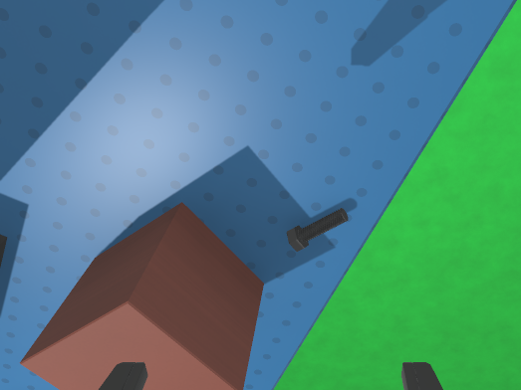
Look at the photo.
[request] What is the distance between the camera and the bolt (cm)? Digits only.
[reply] 17.6
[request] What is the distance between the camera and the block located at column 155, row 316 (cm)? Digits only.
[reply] 13.9
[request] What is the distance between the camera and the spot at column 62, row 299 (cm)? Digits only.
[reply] 21.1
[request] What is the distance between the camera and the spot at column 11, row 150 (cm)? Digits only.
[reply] 17.1
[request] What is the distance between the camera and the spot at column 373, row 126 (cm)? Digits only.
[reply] 16.1
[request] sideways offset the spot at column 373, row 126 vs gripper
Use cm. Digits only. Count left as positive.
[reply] -3.0
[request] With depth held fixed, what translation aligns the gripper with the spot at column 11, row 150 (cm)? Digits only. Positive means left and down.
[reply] (11.1, -1.3)
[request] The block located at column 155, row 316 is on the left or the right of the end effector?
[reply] left
